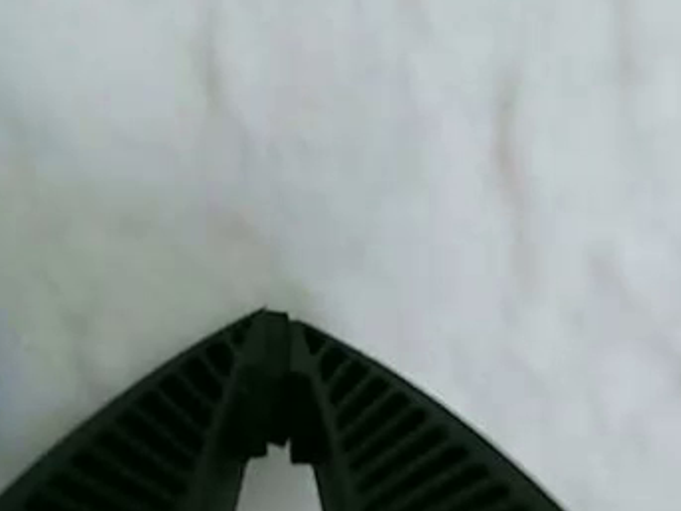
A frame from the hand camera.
Where along the depth axis is the point at 286,450, counting from the camera, in cm?
Answer: roughly 12.7 cm
What's the camera depth reading for the point at 582,468, in cm?
Answer: roughly 12.7 cm
Compute the depth of the point at 22,237 in camera coordinates. Answer in cm.
Answer: roughly 12.3 cm
Give the depth of the point at 493,311 relative to the camera. Answer in cm.
Answer: roughly 12.4 cm
Guess how far the point at 546,438 is from the lens. Answer in cm.
Answer: roughly 12.6 cm
How far apart, point to point, are the point at 286,450 and the point at 546,438, in cm?
Answer: roughly 3.6 cm
How far does the camera sit from the point at 326,267, in cm?
Answer: roughly 12.3 cm
